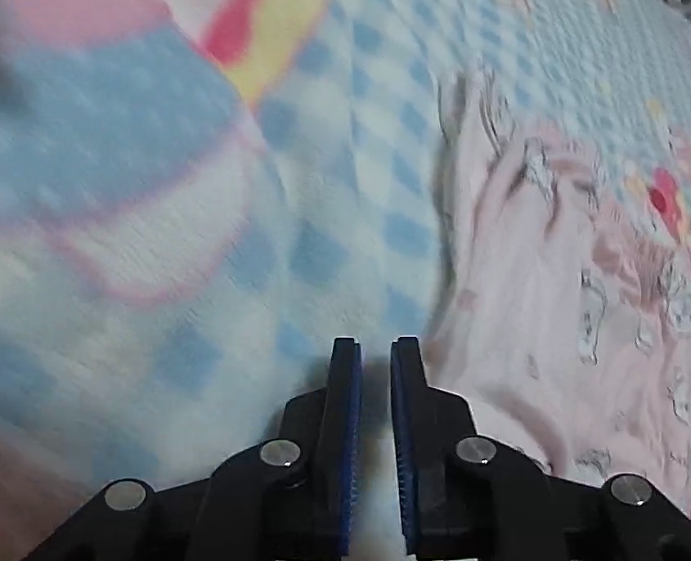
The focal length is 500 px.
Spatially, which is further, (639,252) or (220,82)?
(639,252)

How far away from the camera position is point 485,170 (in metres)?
0.19

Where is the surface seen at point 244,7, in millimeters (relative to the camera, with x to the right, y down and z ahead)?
(-33, -85, 140)

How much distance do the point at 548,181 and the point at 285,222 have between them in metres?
0.13

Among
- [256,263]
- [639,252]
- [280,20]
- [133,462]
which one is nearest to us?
[133,462]

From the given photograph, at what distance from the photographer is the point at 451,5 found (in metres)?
0.26

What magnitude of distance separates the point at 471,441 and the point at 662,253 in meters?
0.26

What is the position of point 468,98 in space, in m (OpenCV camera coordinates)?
(0.051, -0.075, 0.194)

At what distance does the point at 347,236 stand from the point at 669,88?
88.7 cm

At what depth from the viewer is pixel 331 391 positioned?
0.10 metres

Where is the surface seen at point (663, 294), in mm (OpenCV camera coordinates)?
(204, 15, 279)

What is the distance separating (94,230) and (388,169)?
4.35 inches

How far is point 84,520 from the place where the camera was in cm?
6.2

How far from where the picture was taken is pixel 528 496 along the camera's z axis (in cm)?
6.9

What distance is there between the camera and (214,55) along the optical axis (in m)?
0.14

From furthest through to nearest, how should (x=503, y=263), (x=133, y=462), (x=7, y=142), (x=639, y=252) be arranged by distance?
1. (x=639, y=252)
2. (x=503, y=263)
3. (x=133, y=462)
4. (x=7, y=142)

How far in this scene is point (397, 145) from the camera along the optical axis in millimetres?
176

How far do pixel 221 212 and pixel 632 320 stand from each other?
0.778ft

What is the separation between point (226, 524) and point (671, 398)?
305 millimetres

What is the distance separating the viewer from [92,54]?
3.06 inches

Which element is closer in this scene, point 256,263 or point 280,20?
point 256,263

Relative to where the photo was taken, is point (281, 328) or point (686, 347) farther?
point (686, 347)

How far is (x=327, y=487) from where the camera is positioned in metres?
0.08
